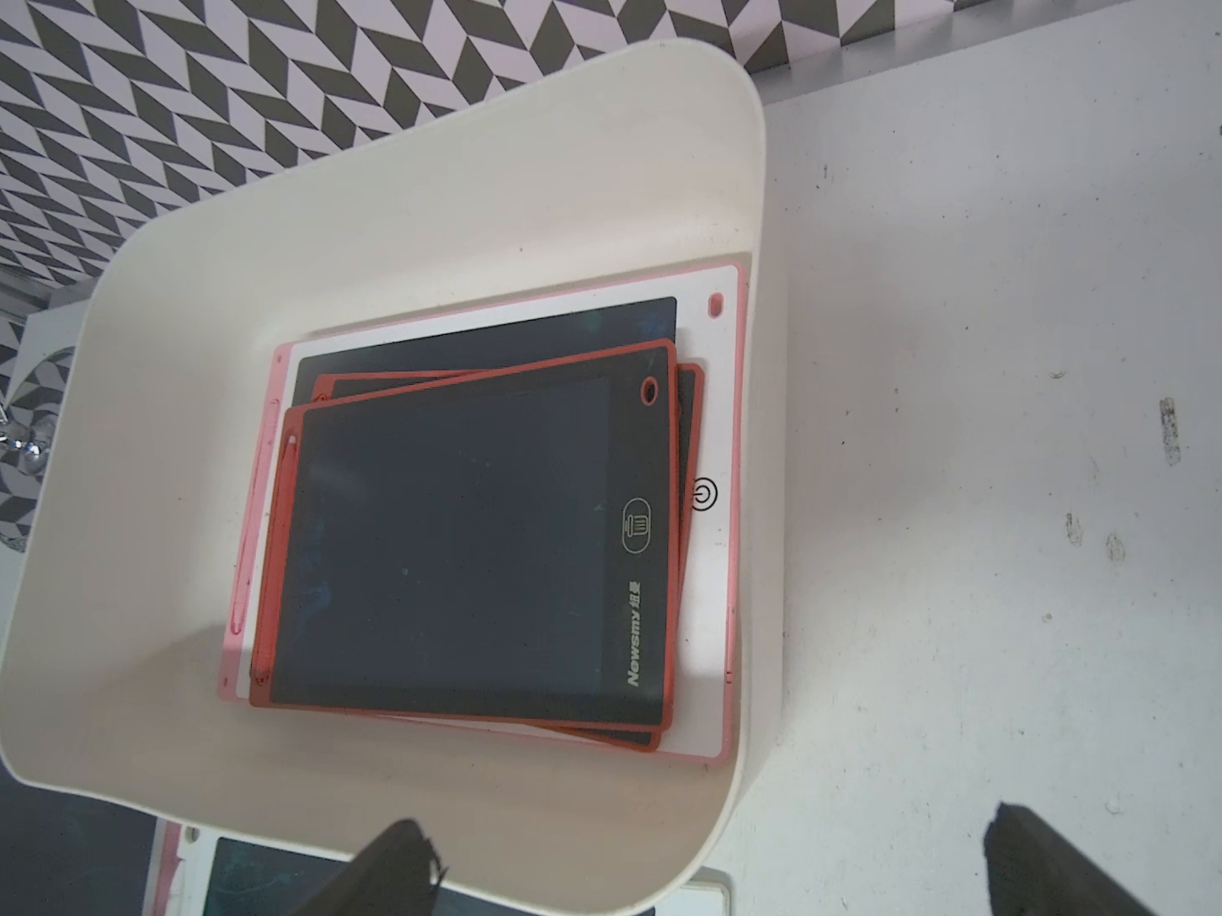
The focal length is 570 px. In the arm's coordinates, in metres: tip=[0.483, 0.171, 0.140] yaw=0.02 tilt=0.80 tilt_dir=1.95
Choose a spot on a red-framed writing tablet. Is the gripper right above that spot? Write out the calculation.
Red-framed writing tablet: at (469, 544)
Going straight down, the gripper lands at: (773, 756)
Offset right in the image ≈ -0.125 m
Offset up in the image ≈ 0.080 m
Image right, in the arm's axes = (cos(yaw), sin(yaw)) = (cos(0.02), sin(0.02)) = (1.000, 0.020)
Image up, in the arm's axes = (-sin(yaw), cos(yaw)) = (-0.020, 1.000)
Move = offset right × image right + offset up × image up = -0.125 × (1.000, 0.020) + 0.080 × (-0.020, 1.000) = (-0.127, 0.077) m
Target = tip + move = (0.483, 0.171) + (-0.127, 0.077) = (0.356, 0.248) m
Length of the move = √((-0.127)² + 0.077²) = 0.149 m
Lined up (within 0.02 m)? 0.149 ≥ 0.02, so no
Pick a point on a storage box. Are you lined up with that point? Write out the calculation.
Storage box: at (434, 201)
Going straight down, the gripper lands at: (773, 756)
Offset right in the image ≈ -0.131 m
Offset up in the image ≈ 0.221 m
Image right, in the arm's axes = (cos(yaw), sin(yaw)) = (cos(0.02), sin(0.02)) = (1.000, 0.020)
Image up, in the arm's axes = (-sin(yaw), cos(yaw)) = (-0.020, 1.000)
Move = offset right × image right + offset up × image up = -0.131 × (1.000, 0.020) + 0.221 × (-0.020, 1.000) = (-0.135, 0.218) m
Target = tip + move = (0.483, 0.171) + (-0.135, 0.218) = (0.348, 0.389) m
Length of the move = √((-0.135)² + 0.218²) = 0.256 m
Lined up (within 0.02 m)? 0.256 ≥ 0.02, so no
